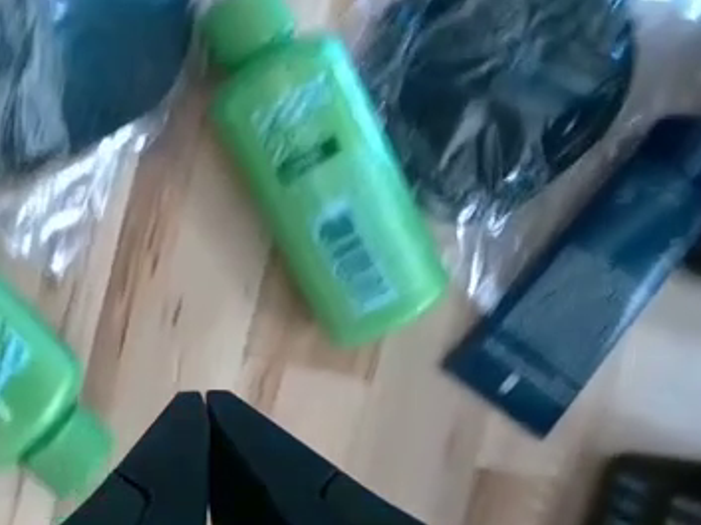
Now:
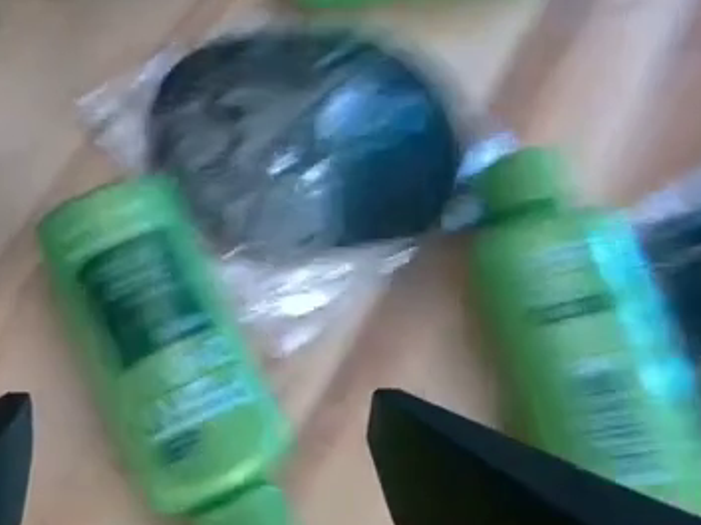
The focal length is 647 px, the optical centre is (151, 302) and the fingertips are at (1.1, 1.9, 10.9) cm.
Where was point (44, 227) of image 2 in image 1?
out of view
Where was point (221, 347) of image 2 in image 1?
out of view
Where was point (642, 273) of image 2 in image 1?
[364, 102]
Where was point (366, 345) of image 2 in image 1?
[137, 226]
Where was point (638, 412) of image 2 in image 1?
[371, 245]
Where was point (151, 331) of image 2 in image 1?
out of view
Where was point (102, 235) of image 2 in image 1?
out of view
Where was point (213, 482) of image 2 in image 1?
[29, 429]
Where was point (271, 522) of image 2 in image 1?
[87, 444]
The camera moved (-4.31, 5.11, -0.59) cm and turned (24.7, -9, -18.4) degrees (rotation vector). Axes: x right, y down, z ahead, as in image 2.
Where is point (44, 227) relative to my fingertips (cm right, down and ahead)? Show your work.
Same point in image 1: out of view, so can't triangulate
Depth ≈ 16.9 cm
Right of the camera = (x - centre x) · depth / focal length = (44 - 151) · 16.9 / 647 = -2.8 cm
Down from the camera = (y - centre y) · depth / focal length = (227 - 302) · 16.9 / 647 = -2.0 cm
Offset = (right, down, depth) - fingertips = (-2.8, -2.0, 16.9) - (1.1, 1.9, 10.9) = (-3.9, -3.9, 6.0) cm
Between the fingers? no
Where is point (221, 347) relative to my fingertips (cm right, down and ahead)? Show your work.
Same point in image 1: out of view, so can't triangulate
Depth ≈ 15.5 cm
Right of the camera = (x - centre x) · depth / focal length = (221 - 151) · 15.5 / 647 = 1.7 cm
Down from the camera = (y - centre y) · depth / focal length = (347 - 302) · 15.5 / 647 = 1.1 cm
Offset = (right, down, depth) - fingertips = (1.7, 1.1, 15.5) - (1.1, 1.9, 10.9) = (0.6, -0.8, 4.6) cm
Between the fingers? no
